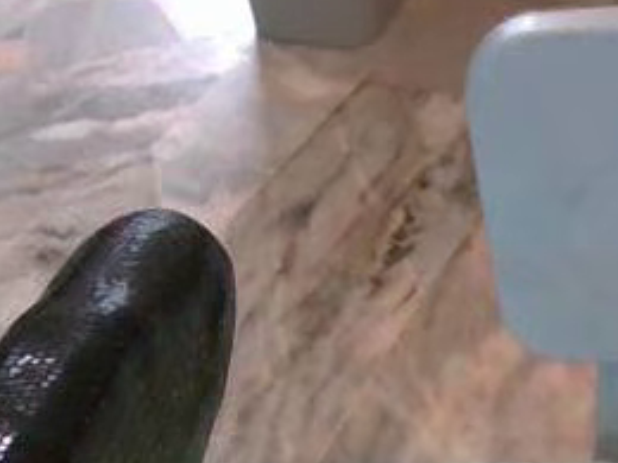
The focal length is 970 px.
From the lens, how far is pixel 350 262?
1256 millimetres

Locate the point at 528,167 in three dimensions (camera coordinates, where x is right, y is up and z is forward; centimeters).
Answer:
(10.5, 3.0, 45.3)

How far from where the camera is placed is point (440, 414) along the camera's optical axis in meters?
1.059

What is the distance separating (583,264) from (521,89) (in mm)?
101

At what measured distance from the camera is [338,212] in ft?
4.367

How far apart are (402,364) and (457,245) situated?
8.03 inches

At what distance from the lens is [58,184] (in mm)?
1467

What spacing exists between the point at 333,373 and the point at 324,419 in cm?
6.3

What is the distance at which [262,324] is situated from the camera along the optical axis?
120.3 cm

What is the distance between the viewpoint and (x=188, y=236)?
0.334ft

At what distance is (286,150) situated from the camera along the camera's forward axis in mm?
1448

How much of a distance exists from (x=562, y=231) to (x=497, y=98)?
0.256 ft

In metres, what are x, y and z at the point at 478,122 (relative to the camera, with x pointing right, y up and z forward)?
(0.080, 0.051, 0.448)

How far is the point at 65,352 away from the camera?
0.078 m

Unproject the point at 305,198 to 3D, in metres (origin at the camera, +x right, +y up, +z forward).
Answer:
(0.000, 0.046, 1.363)

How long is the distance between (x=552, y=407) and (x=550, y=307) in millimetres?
586

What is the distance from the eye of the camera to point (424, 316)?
116.6 centimetres

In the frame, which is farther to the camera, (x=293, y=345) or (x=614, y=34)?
(x=293, y=345)

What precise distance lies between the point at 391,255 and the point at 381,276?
38mm
